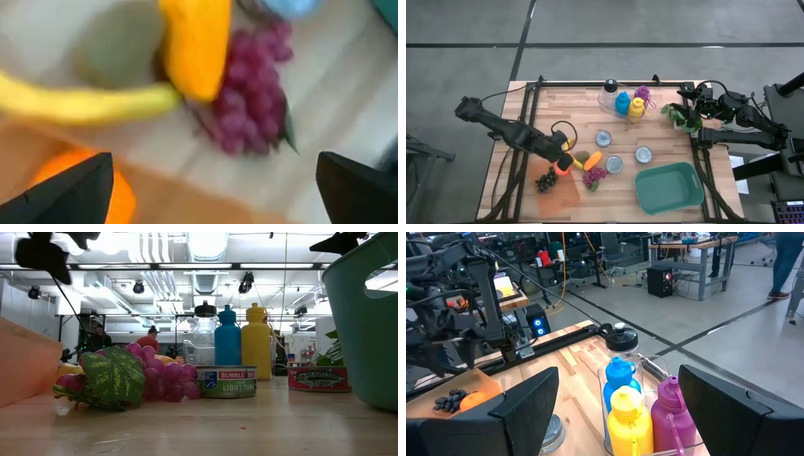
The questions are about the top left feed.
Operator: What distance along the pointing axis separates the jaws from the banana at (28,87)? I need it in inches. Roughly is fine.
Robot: 4 in more.
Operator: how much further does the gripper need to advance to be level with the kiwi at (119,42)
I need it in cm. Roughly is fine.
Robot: About 13 cm along the axis.
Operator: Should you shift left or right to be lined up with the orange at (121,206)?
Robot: The orange at (121,206)? left.
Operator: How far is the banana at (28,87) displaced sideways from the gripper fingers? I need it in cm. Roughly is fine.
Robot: That's 11 cm left.
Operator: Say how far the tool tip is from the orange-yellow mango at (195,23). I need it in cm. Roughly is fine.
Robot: Around 15 cm to the orange-yellow mango at (195,23).
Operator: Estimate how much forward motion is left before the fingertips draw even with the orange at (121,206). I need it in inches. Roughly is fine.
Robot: It's 3 in.
